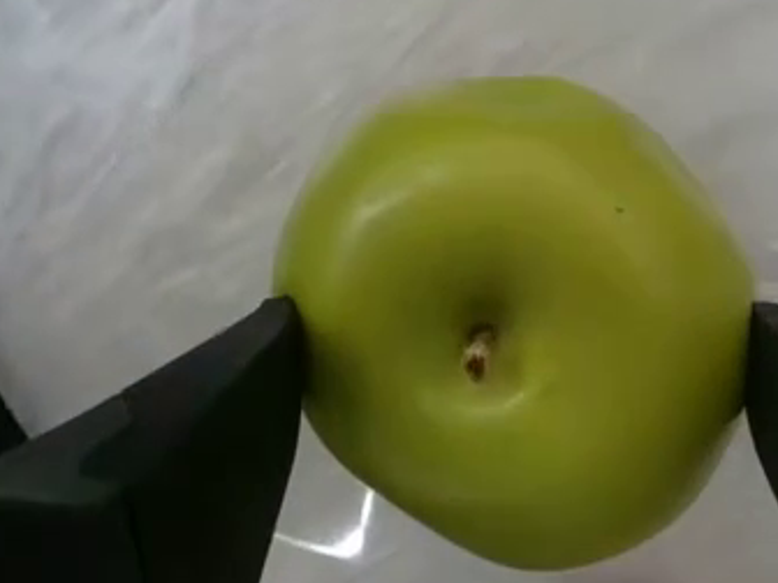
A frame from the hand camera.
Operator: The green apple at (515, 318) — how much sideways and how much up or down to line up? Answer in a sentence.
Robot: The horizontal and vertical correction to target the green apple at (515, 318) is 0.2 cm left and 0.4 cm up.
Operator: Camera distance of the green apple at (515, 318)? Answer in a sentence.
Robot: The camera is separated from the green apple at (515, 318) by 10.5 cm.
